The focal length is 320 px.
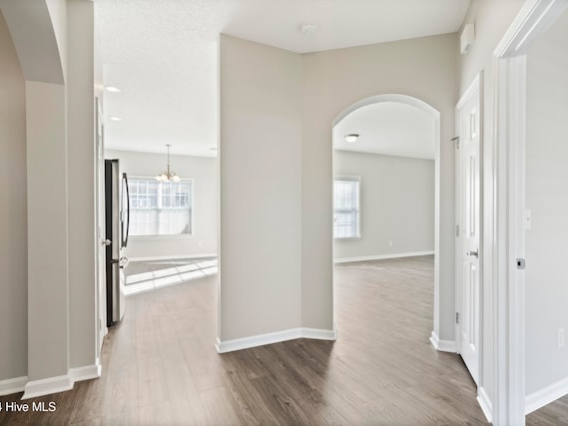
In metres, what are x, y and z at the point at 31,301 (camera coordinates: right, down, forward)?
(-1.71, 0.60, 2.17)

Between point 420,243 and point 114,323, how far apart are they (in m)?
8.05

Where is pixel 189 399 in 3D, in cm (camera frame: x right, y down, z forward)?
(-62, 122, 209)

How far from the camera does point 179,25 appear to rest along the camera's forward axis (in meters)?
2.65

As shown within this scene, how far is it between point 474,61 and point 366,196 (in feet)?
20.2

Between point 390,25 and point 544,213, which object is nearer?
point 544,213

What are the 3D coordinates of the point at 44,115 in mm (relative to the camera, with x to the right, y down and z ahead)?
(-1639, -670, 2188)

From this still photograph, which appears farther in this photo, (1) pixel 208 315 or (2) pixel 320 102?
(1) pixel 208 315

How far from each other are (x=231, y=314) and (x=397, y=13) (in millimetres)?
2857

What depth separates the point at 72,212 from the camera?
231 centimetres

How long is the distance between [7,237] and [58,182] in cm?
50

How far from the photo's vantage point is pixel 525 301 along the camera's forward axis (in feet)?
6.22

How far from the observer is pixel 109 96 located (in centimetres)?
435

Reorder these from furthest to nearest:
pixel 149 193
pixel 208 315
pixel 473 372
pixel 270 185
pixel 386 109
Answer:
pixel 149 193
pixel 386 109
pixel 208 315
pixel 270 185
pixel 473 372

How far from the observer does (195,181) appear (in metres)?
8.82

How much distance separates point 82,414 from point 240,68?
2.83 metres

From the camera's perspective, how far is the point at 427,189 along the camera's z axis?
9113 millimetres

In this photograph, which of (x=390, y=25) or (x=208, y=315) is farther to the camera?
(x=208, y=315)

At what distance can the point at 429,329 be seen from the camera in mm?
3313

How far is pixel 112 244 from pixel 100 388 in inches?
61.4

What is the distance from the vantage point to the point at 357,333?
3.22 m

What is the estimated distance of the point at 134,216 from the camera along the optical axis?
321 inches

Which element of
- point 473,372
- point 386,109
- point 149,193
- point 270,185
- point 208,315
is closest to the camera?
point 473,372
